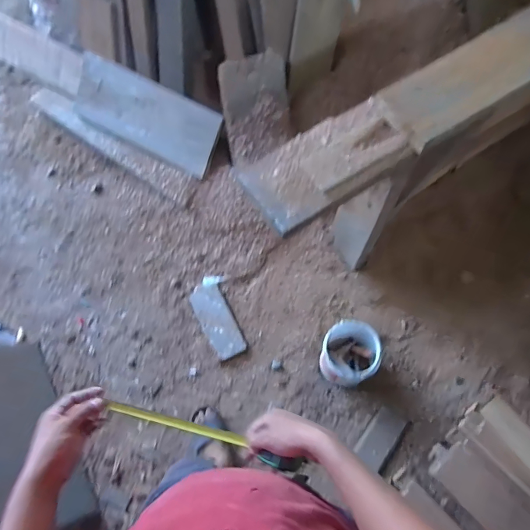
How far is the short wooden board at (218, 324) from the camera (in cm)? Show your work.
Endpoints: (205, 277), (237, 356)
Actual size ≈ 31.8 cm
Apparent size = √((237 − 205)² + (356 − 277)²) = 85 px
Focal length ≈ 420 px
Distance = focal length × actual size ÷ apparent size = 420 × 31.8 ÷ 85 = 157.1 cm
